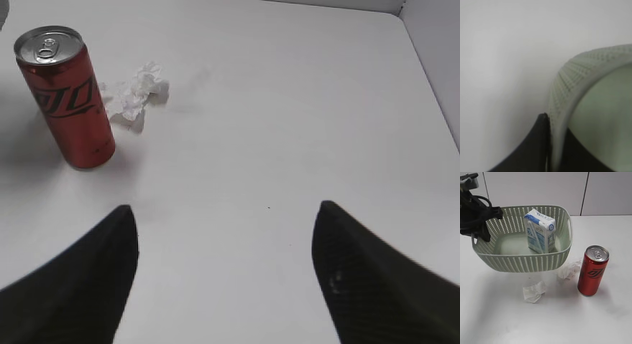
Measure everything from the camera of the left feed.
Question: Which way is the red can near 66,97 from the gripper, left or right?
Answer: left

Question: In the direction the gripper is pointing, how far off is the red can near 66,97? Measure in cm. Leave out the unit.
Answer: 20.2

